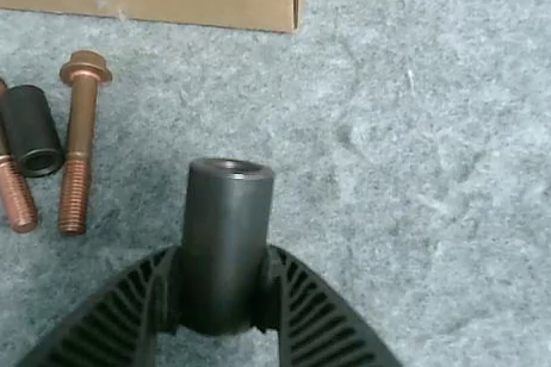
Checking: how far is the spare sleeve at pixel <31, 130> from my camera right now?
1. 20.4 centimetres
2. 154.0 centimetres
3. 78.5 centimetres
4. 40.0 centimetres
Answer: 1
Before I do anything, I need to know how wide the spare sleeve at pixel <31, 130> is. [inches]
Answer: 0.7 inches
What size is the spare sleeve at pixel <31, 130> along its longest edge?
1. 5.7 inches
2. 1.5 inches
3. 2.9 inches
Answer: 2
